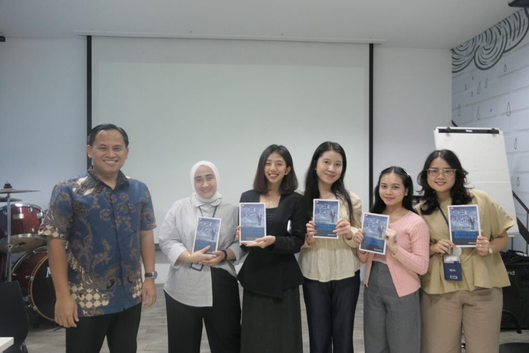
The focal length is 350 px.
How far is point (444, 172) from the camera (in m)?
1.87
